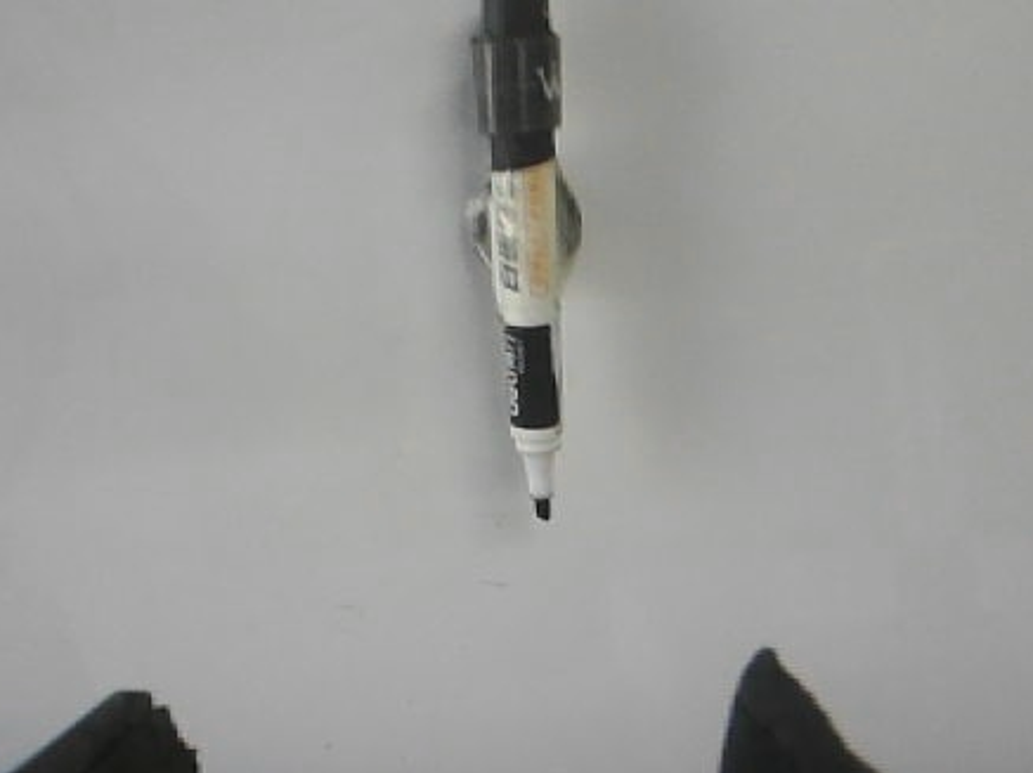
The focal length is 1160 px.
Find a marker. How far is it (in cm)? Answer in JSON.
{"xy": [530, 202], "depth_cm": 28.5}
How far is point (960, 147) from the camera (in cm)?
30.6
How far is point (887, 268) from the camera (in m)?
0.321
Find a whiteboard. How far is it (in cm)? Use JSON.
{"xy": [100, 388], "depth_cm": 33.4}
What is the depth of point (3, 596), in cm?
36.6
